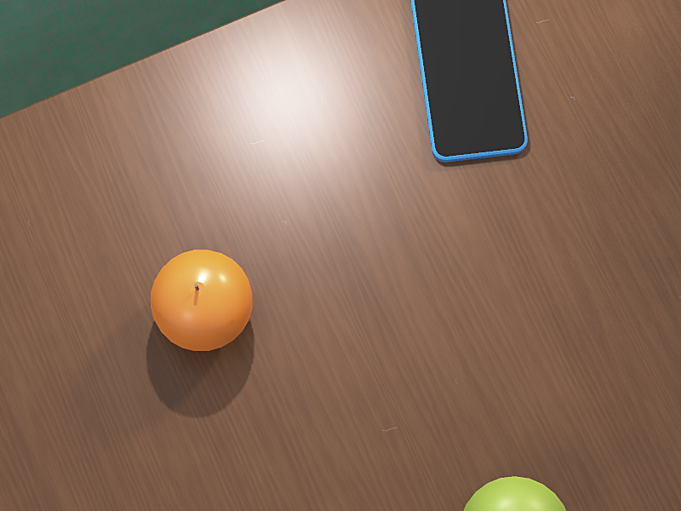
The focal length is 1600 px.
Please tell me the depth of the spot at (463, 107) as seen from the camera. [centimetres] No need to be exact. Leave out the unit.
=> 117
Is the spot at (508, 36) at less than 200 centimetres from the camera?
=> Yes
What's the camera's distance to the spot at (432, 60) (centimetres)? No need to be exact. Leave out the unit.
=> 118
